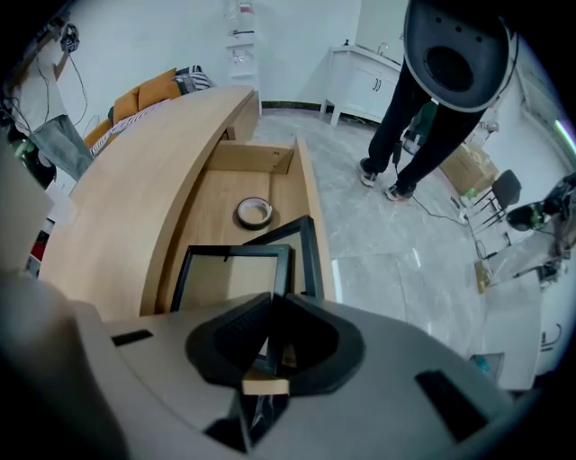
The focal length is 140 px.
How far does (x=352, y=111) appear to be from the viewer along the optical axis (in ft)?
3.246

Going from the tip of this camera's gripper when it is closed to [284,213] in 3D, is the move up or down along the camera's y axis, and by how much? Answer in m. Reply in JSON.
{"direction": "up", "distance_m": 0.084}

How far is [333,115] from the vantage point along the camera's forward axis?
1.067 meters

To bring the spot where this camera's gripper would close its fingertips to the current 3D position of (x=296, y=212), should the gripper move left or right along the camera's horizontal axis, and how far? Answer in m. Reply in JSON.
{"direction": "right", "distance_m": 0.029}

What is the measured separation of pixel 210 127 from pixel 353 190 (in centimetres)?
76.4

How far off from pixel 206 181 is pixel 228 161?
0.059 meters

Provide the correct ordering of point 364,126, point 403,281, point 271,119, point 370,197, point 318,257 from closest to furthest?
point 318,257 → point 403,281 → point 370,197 → point 271,119 → point 364,126

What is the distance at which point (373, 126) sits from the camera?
1292 millimetres

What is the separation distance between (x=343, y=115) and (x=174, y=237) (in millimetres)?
2061

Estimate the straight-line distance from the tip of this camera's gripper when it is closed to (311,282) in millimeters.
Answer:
34

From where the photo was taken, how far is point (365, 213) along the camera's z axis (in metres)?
0.646

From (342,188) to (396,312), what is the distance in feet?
2.230

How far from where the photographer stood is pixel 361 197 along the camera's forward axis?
27.37 inches

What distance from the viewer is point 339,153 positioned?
89.0 centimetres

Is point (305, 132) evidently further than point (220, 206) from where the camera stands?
Yes

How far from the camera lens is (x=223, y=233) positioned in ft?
0.681

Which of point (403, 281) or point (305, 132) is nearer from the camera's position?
point (403, 281)

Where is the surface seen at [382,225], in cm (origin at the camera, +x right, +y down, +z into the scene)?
(53.4, -2.5, 61.7)

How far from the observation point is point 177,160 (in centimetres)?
13.0

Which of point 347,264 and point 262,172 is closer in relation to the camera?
point 262,172

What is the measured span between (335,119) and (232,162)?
57.15 inches

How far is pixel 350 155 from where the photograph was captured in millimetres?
886

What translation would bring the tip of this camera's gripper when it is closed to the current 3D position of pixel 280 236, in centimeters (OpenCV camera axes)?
(0.6, -4.7, 3.2)

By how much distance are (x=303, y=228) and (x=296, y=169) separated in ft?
0.423

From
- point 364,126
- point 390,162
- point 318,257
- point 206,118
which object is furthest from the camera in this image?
point 364,126

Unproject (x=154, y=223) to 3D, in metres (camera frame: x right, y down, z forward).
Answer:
(-0.108, -0.006, 0.091)

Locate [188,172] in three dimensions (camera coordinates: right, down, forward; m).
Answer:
(-0.096, -0.060, 0.119)
